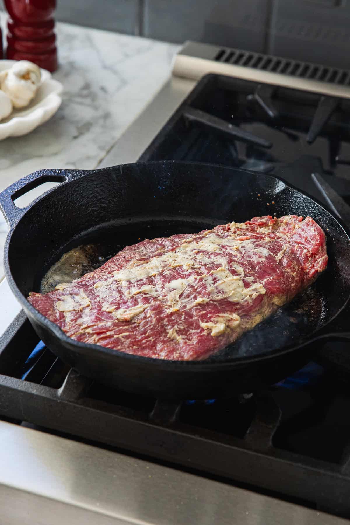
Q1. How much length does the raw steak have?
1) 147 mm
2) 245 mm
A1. 2)

